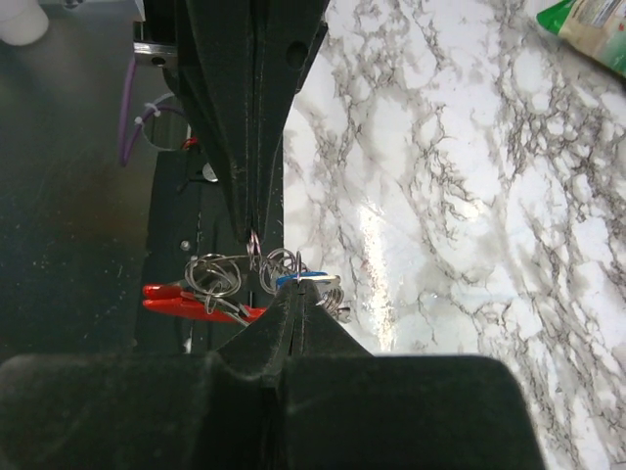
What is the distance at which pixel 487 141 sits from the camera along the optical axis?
496 mm

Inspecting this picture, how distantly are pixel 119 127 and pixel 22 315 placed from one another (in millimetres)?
262

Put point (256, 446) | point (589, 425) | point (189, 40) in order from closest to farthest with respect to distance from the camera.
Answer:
point (256, 446) → point (189, 40) → point (589, 425)

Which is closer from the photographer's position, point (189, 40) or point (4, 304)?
point (189, 40)

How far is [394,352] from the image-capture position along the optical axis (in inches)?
15.73

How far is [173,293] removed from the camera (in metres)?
0.205

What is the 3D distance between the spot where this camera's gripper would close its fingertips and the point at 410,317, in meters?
0.293

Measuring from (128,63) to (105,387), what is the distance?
65.1 centimetres

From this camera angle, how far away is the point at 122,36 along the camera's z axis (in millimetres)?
587

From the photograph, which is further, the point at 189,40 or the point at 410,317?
the point at 410,317

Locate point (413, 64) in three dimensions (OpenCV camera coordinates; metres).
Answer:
(0.141, -0.249, 0.550)

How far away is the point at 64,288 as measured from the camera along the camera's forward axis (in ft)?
1.426

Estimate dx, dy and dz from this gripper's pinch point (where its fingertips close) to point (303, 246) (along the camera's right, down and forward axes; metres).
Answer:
(-0.008, -0.009, 0.299)

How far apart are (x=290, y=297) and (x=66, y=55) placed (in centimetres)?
65.6

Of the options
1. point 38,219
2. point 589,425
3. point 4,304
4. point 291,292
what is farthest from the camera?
point 38,219

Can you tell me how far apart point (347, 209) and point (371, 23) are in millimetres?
319

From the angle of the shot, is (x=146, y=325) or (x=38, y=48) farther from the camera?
(x=38, y=48)

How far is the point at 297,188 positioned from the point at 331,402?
1.485 ft

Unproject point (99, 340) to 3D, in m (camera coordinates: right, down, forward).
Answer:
(-0.234, 0.111, 0.411)

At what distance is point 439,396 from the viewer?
0.103ft

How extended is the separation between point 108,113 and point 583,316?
64.3 cm

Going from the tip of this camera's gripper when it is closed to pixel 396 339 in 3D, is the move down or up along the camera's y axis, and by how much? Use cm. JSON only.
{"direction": "down", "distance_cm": 8.8}

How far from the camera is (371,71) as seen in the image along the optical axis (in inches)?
21.52

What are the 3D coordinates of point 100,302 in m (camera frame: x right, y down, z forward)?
(-0.242, 0.073, 0.427)

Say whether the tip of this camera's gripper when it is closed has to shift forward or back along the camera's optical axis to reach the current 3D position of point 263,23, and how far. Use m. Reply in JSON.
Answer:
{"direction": "back", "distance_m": 0.024}

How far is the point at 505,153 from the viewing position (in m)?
0.488

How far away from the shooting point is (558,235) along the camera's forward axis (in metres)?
0.444
